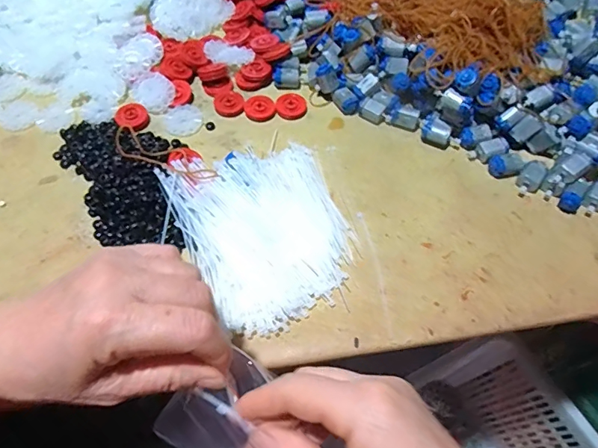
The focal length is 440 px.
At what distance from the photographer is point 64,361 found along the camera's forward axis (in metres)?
0.202

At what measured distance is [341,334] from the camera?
34.7 centimetres

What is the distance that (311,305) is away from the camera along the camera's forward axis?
356mm

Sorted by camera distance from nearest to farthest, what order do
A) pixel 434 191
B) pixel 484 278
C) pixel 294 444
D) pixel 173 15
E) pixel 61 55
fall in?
pixel 294 444 → pixel 484 278 → pixel 434 191 → pixel 61 55 → pixel 173 15

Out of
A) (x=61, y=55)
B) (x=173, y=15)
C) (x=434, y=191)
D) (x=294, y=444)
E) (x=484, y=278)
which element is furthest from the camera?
(x=173, y=15)

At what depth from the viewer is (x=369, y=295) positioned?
367 millimetres

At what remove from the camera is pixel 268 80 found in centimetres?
48.6

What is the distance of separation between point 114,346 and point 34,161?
31.0cm

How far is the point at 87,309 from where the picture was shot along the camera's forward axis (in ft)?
0.660

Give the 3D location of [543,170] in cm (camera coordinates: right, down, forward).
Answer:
(22.3, -4.9, 42.0)

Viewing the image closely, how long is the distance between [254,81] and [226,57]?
0.148 feet

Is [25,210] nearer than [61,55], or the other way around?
[25,210]

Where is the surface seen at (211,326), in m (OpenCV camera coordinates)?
(-0.043, 0.050, 0.214)

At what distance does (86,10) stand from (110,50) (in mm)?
55

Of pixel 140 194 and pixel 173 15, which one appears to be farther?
pixel 173 15

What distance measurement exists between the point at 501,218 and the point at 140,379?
33.4cm

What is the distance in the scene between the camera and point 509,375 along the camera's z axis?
81.1 cm

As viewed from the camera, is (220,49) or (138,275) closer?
(138,275)

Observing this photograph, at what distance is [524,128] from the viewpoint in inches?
17.17

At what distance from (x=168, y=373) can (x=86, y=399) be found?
4.2cm

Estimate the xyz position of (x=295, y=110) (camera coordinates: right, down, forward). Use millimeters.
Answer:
(-4, -119, 467)

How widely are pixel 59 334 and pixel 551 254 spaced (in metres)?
0.377

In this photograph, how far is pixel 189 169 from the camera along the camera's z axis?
1.335 feet
